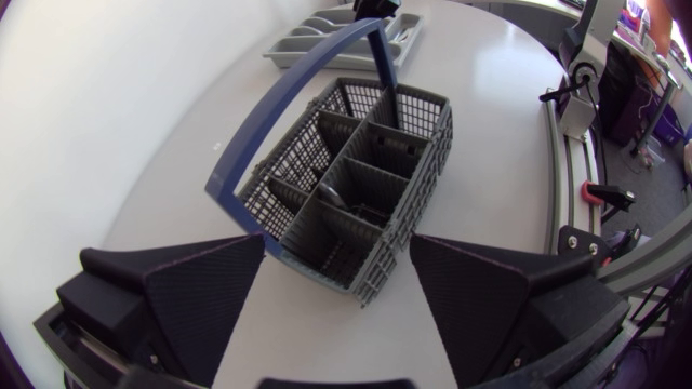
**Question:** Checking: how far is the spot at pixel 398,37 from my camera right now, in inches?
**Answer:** 21

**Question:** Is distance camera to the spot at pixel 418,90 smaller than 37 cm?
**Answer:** yep

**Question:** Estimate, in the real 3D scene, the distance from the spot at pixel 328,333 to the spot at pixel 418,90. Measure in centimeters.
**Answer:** 30

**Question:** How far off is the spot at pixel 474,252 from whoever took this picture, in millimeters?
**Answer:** 60

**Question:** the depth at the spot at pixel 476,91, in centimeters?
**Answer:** 38

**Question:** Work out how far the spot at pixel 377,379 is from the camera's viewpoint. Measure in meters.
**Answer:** 0.20

